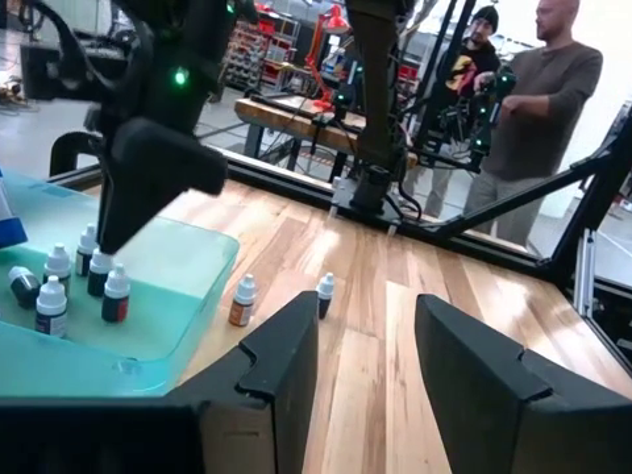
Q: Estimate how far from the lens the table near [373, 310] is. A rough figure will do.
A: ~48 cm
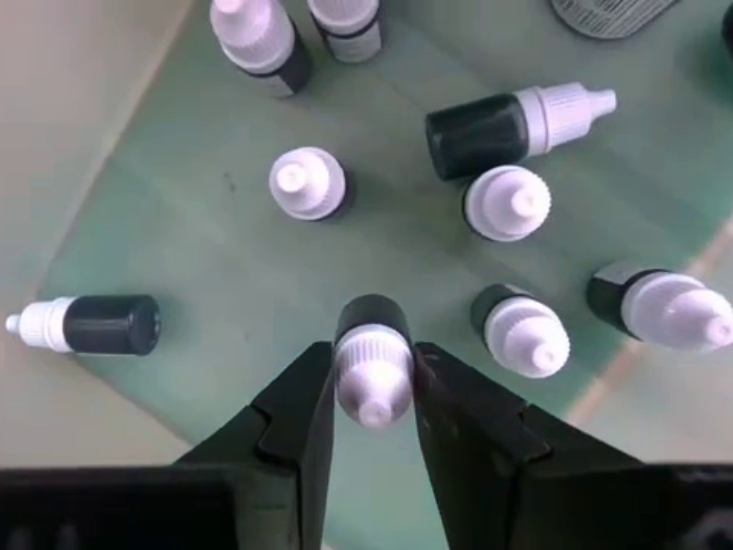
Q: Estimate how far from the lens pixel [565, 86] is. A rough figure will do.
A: ~13 cm
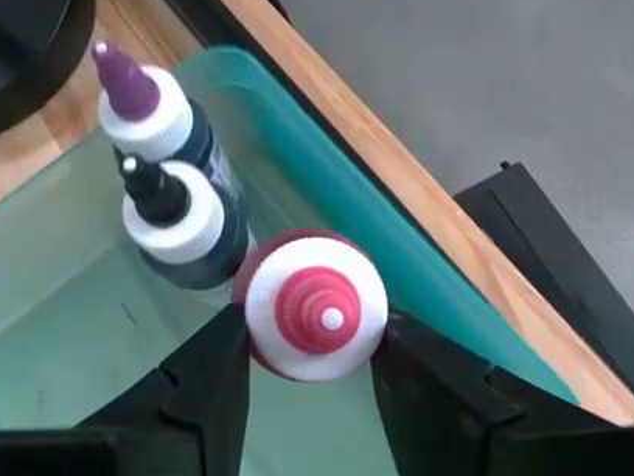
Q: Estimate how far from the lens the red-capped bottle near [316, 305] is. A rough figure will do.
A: ~9 cm
